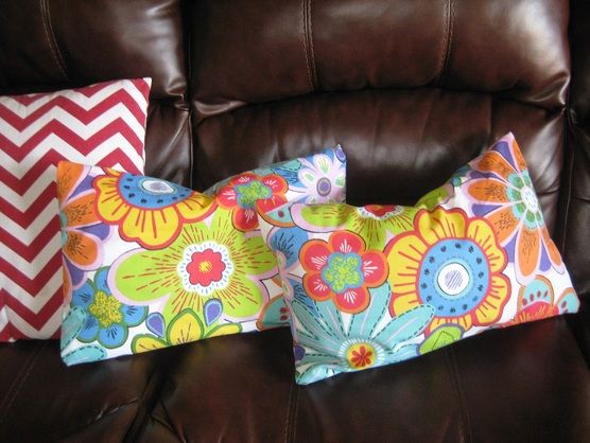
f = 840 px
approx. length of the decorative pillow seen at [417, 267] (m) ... 0.42
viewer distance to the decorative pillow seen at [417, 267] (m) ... 1.29
